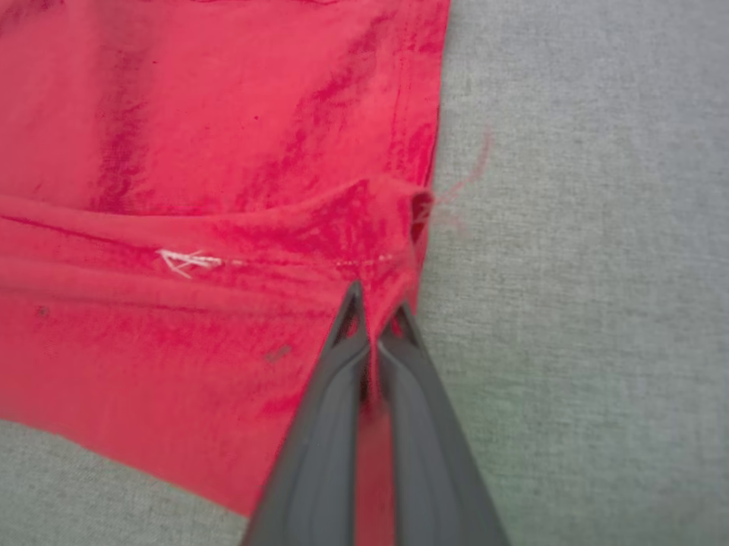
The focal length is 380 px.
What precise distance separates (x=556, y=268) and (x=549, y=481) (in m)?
0.070

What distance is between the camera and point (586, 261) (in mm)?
131

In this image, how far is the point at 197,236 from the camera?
0.449 ft

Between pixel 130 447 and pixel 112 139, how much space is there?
12.6cm

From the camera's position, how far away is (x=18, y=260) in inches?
5.65

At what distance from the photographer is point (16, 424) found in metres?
0.130

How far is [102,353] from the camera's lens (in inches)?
5.18

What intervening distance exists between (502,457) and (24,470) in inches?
6.32

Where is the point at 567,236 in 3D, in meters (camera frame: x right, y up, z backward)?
(0.075, 0.013, -0.135)

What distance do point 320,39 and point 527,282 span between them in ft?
0.470

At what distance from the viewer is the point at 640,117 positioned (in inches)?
5.98

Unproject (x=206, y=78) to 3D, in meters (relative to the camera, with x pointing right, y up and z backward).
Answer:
(-0.073, 0.091, -0.171)

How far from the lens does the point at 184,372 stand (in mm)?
127

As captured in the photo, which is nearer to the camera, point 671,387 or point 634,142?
point 671,387

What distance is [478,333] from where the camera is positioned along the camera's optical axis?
0.413 feet

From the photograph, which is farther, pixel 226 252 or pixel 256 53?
pixel 256 53

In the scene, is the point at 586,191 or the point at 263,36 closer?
the point at 586,191
